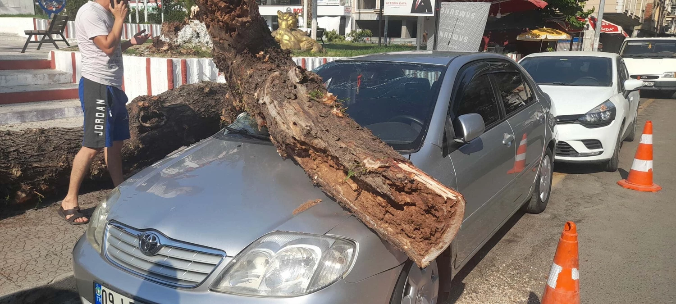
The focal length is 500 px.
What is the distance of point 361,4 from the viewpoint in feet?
176

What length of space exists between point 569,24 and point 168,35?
1942 centimetres

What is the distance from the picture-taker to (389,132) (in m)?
3.15

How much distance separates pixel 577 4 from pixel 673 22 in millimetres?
54455

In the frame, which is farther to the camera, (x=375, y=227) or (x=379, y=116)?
(x=379, y=116)

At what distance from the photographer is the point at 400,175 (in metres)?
2.35

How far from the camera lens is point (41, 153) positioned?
14.5 ft

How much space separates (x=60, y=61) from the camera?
921 centimetres

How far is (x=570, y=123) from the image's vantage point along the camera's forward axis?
6379 mm

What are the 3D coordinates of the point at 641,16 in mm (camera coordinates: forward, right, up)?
(46531, 28313, 12593)

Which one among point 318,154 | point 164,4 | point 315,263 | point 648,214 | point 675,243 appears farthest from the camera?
point 164,4

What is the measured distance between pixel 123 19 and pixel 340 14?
49.3m

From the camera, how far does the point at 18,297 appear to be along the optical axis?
3049 mm

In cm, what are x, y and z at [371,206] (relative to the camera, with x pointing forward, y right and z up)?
(245, 16, -27)

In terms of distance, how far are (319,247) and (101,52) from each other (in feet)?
9.62

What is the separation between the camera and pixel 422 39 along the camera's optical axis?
140 ft

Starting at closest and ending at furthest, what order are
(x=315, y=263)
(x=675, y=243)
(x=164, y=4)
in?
(x=315, y=263) < (x=675, y=243) < (x=164, y=4)

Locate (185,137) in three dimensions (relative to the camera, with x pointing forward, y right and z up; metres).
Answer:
(5.70, -1.74, 0.16)

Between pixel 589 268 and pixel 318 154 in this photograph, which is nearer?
pixel 318 154

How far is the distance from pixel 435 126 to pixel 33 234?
10.6 ft

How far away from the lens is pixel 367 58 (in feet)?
13.4

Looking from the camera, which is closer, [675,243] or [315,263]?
[315,263]

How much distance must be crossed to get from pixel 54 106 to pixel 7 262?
5135mm
